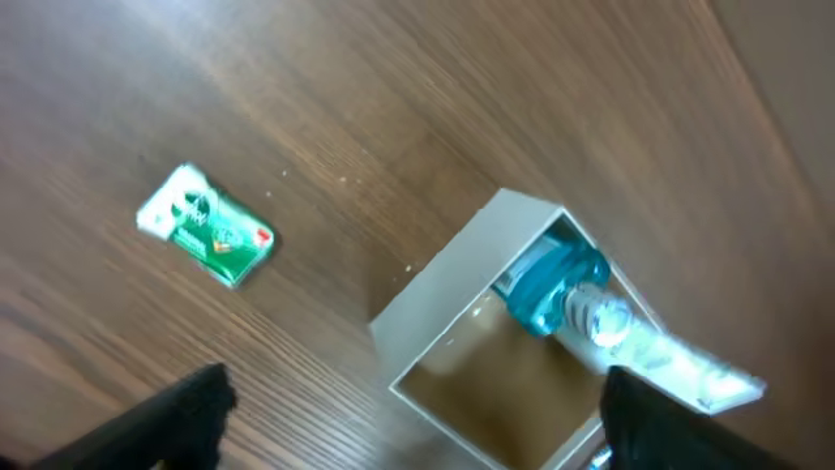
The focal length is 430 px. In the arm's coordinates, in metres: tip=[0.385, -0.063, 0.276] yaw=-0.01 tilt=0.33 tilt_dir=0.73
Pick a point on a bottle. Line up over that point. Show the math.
Bottle: at (557, 265)
Going straight down, the gripper lands at: (334, 197)
Gap right in the picture ≈ 0.149 m
Gap up in the picture ≈ -0.035 m
Picture right, in the arm's axes = (cos(yaw), sin(yaw)) = (cos(-0.01), sin(-0.01)) = (1.000, -0.010)
Picture up, in the arm's axes = (-sin(yaw), cos(yaw)) = (0.010, 1.000)
Move = gap right × picture right + gap up × picture up = 0.149 × (1.000, -0.010) + (-0.035) × (0.010, 1.000) = (0.149, -0.036) m
Goal = tip + move = (0.385, -0.063) + (0.149, -0.036) = (0.534, -0.099) m
Distance to move = √(0.149² + (-0.036)²) = 0.153 m
Already lined up (within 0.02 m)? 0.153 ≥ 0.02, so no
